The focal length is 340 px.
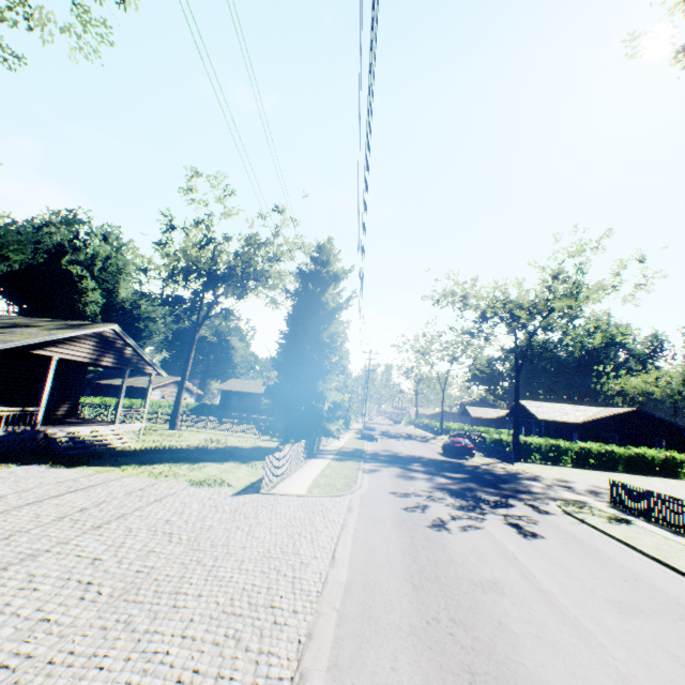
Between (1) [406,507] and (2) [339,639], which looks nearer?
(2) [339,639]

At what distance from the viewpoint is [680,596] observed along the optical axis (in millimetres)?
7770

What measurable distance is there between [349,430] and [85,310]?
127ft

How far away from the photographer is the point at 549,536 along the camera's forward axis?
11.1 meters

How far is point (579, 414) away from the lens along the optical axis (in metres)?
41.3

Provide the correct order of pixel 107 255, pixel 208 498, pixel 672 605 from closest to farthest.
1. pixel 672 605
2. pixel 208 498
3. pixel 107 255

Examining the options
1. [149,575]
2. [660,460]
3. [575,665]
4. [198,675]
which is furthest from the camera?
[660,460]

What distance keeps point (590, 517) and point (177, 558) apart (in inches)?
595

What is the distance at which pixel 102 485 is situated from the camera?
11.8 m

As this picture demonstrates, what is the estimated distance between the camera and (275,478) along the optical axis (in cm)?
1471

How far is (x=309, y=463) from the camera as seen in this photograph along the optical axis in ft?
64.4

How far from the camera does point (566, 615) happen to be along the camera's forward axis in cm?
646

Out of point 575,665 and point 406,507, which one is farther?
point 406,507

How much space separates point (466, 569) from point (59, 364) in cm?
2552

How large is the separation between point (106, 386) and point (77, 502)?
5476 centimetres

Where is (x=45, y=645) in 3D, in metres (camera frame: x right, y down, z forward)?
(-3.89, 3.97, 4.48)

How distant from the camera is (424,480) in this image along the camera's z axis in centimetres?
1872

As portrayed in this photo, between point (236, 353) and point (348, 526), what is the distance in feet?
226

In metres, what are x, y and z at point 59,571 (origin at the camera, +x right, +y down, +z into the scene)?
(-5.19, 4.19, 6.27)

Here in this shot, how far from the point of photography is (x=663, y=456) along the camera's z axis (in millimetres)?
33344

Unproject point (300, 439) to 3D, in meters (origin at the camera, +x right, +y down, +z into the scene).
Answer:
(-2.83, 6.48, 22.92)

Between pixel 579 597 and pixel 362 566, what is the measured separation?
15.1 ft

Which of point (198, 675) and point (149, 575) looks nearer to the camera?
point (198, 675)
